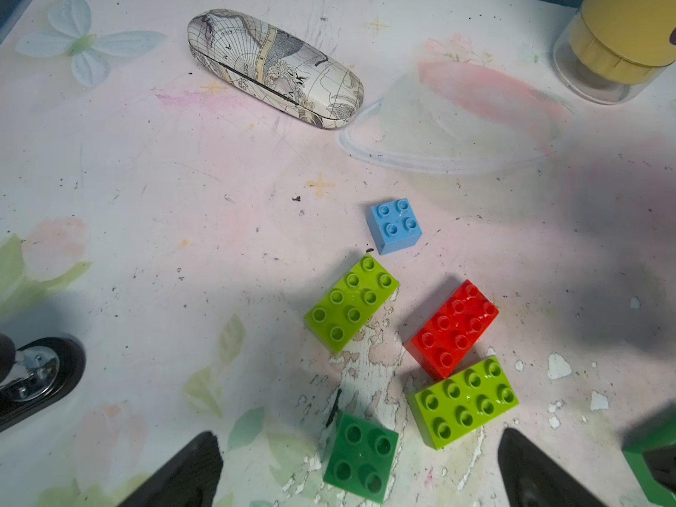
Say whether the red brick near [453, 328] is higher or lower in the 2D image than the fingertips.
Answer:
Higher
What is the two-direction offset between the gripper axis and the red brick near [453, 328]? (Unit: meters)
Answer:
Right 0.065 meters, down 0.034 meters
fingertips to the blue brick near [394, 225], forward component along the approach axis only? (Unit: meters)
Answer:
0.144 meters
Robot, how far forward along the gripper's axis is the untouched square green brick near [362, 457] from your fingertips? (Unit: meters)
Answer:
0.027 meters
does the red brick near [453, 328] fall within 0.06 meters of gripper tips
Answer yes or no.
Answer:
No
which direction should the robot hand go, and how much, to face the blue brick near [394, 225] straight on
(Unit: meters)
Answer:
Right 0.028 meters, up 0.019 meters
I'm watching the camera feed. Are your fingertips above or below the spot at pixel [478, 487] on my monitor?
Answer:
Above
